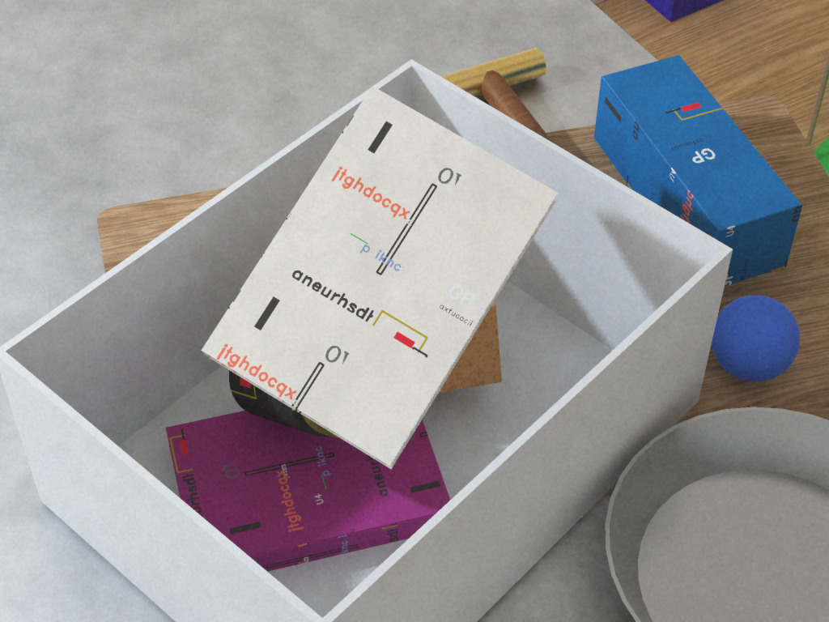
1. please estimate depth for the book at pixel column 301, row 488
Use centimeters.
approx. 109.8cm
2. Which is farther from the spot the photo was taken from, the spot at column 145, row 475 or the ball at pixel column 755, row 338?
the ball at pixel column 755, row 338
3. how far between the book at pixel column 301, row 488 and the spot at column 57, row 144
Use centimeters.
approx. 46.1cm
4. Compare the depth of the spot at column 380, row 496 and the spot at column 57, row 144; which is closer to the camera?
the spot at column 380, row 496
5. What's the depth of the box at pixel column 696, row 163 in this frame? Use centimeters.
approx. 125.4cm
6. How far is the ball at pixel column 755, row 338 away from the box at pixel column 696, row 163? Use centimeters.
approx. 17.7cm
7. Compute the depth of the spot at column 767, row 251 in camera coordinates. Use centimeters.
approx. 125.0cm
